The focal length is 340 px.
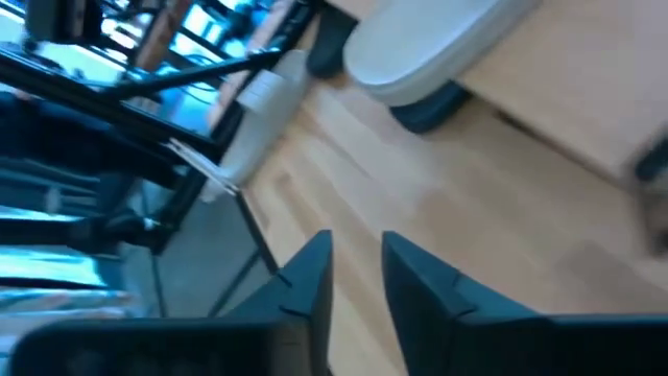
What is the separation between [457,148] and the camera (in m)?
0.358

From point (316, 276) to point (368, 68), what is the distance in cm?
17.9

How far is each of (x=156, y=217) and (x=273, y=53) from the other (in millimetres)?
466

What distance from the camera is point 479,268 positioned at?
0.309m

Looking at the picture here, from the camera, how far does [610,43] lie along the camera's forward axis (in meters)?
0.158

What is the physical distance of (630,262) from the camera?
9.50 inches

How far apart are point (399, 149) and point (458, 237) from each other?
130mm

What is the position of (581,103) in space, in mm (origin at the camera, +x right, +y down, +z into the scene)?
(117, -39, 158)

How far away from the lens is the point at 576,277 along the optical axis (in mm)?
260

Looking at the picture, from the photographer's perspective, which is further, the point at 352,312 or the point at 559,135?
the point at 352,312

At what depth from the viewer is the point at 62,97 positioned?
51.3 cm

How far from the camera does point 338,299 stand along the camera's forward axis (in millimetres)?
404

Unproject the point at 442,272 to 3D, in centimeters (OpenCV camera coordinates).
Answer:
(2.4, 1.9, 7.6)

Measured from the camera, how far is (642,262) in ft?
0.780

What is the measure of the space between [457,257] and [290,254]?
24.2 centimetres

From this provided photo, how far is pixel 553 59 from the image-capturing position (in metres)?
0.173

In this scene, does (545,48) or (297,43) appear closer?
(545,48)

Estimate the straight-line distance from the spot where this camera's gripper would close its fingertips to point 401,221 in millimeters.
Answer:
277

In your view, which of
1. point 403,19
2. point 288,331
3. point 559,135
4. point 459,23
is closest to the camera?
point 288,331

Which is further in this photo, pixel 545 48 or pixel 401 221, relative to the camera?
pixel 401 221

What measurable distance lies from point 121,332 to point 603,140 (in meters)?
0.185

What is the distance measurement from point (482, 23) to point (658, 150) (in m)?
0.109

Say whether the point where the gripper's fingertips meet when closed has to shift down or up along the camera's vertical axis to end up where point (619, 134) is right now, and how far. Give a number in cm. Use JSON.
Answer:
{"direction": "up", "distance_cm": 4.1}

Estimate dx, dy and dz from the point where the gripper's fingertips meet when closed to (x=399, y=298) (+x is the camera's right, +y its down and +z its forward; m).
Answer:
(0.007, 0.010, -0.021)

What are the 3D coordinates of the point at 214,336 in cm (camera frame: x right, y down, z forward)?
(-1.2, 1.5, 3.3)

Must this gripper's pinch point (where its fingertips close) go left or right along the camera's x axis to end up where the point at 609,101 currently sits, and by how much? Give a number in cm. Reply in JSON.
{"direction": "right", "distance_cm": 11.4}

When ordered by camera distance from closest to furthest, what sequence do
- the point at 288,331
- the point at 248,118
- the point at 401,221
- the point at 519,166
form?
the point at 288,331 < the point at 519,166 < the point at 401,221 < the point at 248,118
